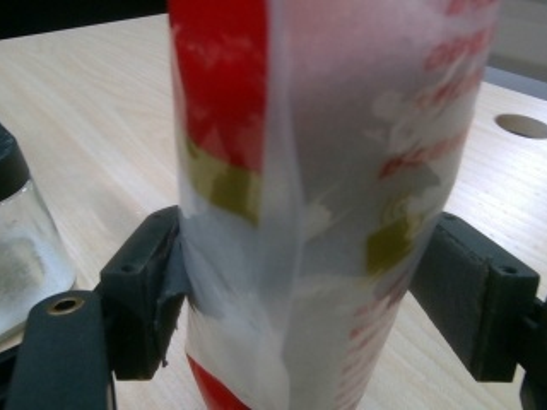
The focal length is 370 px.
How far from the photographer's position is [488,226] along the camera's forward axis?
245mm

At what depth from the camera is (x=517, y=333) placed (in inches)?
2.77

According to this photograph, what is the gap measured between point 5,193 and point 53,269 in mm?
51

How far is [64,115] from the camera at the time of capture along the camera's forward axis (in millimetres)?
332

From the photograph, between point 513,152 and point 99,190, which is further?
point 513,152

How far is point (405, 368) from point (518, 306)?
113mm

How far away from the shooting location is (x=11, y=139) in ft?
0.449

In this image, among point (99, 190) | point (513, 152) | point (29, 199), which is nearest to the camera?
point (29, 199)

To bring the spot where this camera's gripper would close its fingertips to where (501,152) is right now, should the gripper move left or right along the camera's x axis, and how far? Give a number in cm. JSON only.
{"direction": "right", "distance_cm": 18.9}

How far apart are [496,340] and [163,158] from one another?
0.844ft

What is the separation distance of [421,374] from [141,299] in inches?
5.69

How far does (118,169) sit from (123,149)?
2.9 centimetres

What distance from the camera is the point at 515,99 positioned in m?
0.412

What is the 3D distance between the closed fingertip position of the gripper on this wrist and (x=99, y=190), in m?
0.188

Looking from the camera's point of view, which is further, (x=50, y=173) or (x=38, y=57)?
(x=38, y=57)

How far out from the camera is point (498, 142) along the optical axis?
1.099 ft

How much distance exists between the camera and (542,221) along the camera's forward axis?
0.253 m

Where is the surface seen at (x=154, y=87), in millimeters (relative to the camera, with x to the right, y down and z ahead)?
(-125, -123, 386)

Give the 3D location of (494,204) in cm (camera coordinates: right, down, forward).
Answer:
(15.6, -0.1, 26.4)

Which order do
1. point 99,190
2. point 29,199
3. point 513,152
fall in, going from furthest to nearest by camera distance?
1. point 513,152
2. point 99,190
3. point 29,199

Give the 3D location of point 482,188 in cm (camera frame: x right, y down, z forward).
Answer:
(15.5, -1.2, 27.8)

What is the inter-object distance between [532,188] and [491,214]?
0.056 m

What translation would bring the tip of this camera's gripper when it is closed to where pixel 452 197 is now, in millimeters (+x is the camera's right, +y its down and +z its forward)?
(121, -12, 154)

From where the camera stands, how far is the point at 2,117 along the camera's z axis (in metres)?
0.326

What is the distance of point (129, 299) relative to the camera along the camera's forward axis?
68 mm

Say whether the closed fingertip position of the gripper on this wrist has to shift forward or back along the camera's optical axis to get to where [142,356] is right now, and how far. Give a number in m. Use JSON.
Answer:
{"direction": "back", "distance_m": 0.042}

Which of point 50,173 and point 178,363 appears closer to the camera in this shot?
point 178,363
